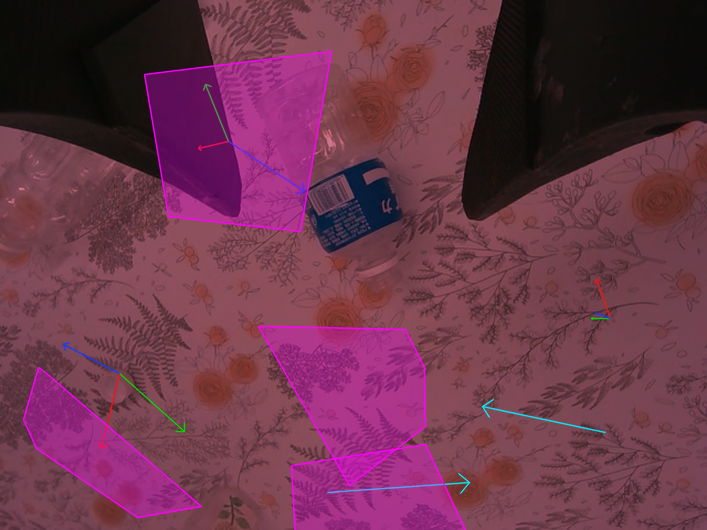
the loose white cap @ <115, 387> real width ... 0.034 m.
